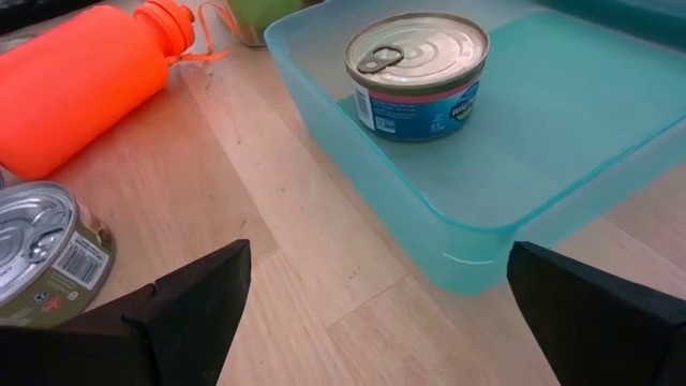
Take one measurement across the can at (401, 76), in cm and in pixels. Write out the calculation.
Real size ≈ 7.3 cm
Edges: (351, 76), (479, 76)
Apparent size = 479 - 351 = 128 px
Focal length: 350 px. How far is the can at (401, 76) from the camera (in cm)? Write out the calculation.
Depth = focal length × real size / apparent size = 350 × 7.3 / 128 = 20.0 cm
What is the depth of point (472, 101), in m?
0.212
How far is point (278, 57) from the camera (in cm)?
19.2
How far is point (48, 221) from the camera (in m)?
0.179
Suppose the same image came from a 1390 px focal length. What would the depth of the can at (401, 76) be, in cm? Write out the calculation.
Depth = focal length × real size / apparent size = 1390 × 7.3 / 128 = 79.3 cm
